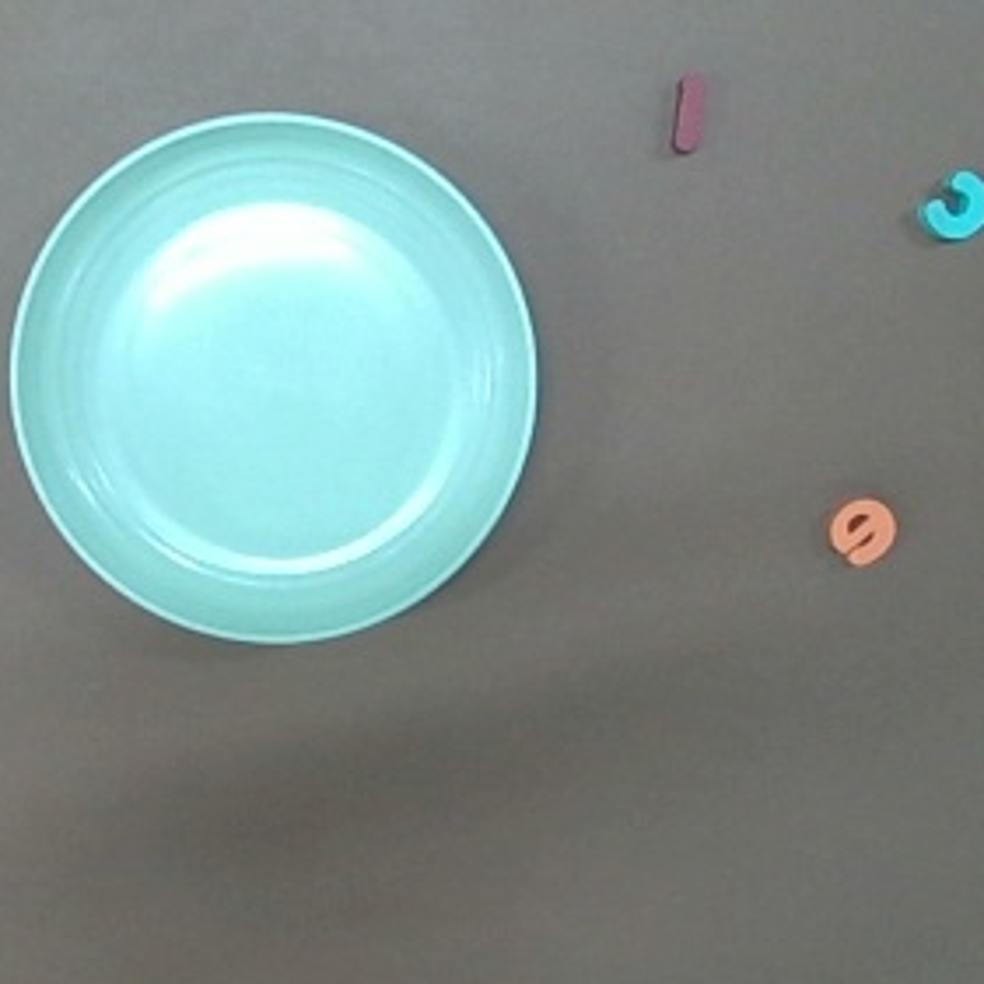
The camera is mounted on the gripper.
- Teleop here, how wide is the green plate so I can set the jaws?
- about 20 cm
